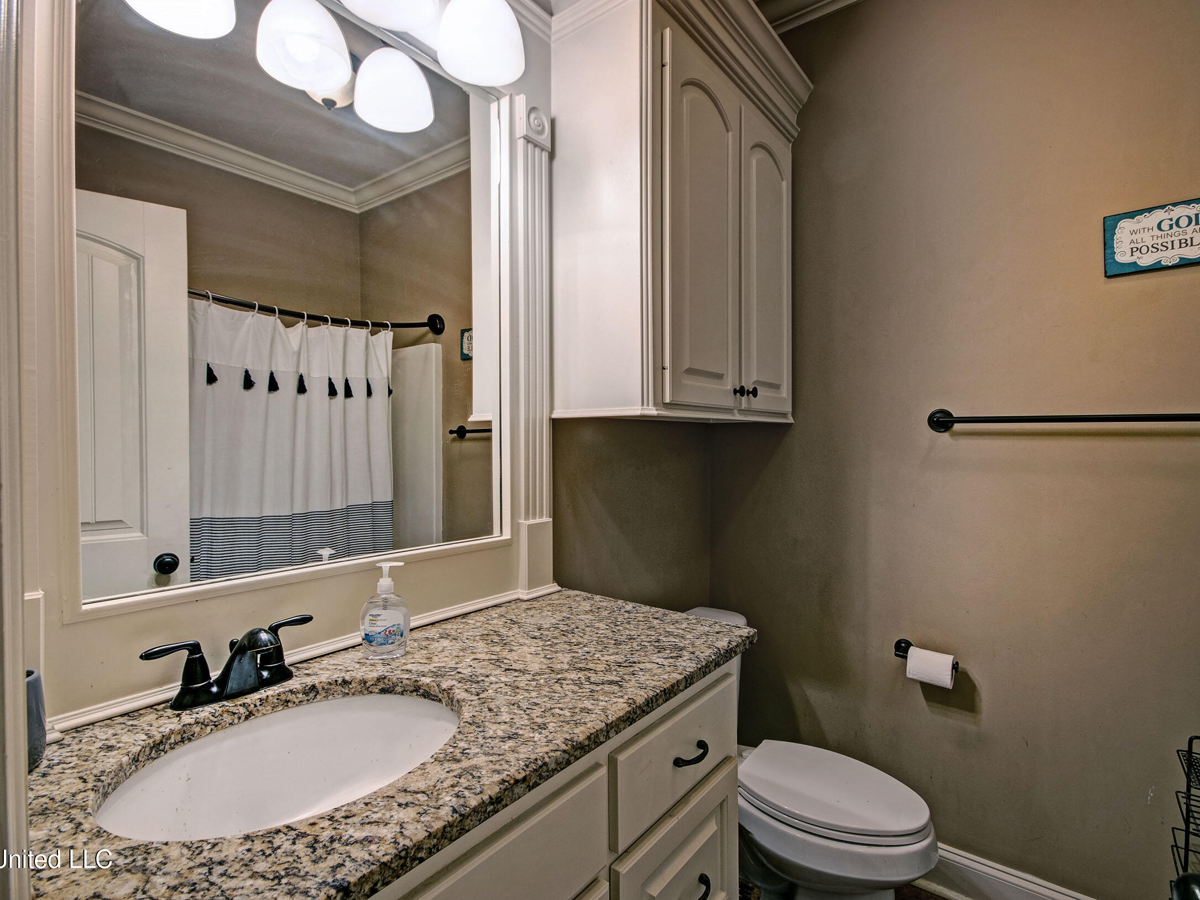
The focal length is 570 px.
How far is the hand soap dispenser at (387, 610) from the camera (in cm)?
96.6
